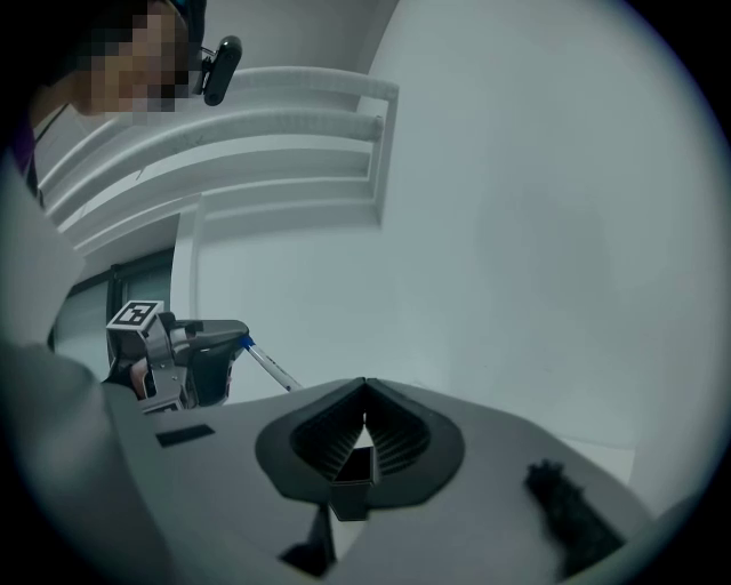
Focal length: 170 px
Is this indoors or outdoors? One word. Indoors
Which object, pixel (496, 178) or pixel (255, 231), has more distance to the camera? pixel (255, 231)
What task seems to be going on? Someone seems to be using a hand-held gripper to hold a marker up to a white surface.
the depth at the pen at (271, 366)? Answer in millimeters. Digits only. 189
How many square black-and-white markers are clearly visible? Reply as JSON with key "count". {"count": 1}
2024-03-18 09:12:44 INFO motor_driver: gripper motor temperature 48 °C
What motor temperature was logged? The logged gripper motor temperature was 48 °C.
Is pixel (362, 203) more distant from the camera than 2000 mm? no
